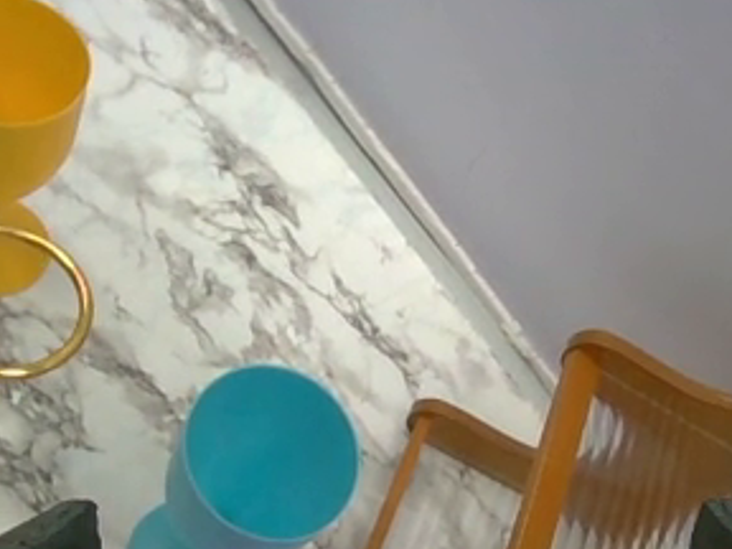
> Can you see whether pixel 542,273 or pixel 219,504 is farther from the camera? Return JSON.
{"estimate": "pixel 542,273"}
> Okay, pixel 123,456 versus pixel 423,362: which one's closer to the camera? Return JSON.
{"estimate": "pixel 123,456"}
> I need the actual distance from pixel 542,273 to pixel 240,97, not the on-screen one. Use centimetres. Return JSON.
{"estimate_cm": 26.1}
